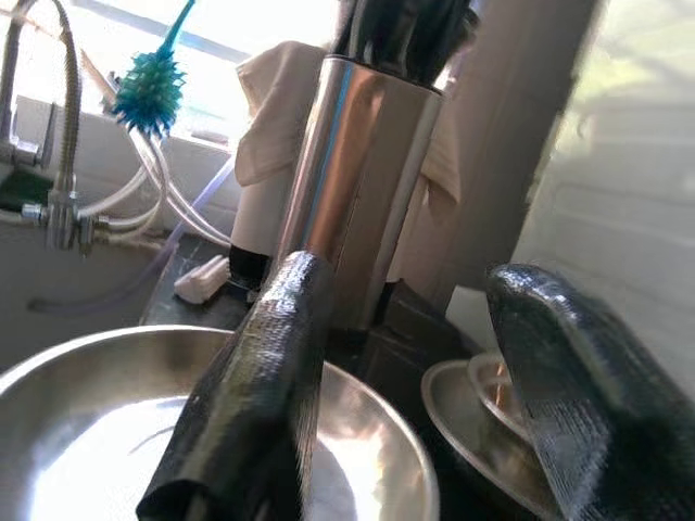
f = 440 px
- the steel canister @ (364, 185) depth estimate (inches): 15
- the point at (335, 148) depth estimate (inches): 15
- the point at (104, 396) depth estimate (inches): 9
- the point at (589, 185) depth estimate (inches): 19
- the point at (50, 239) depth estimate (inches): 16
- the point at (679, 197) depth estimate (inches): 15
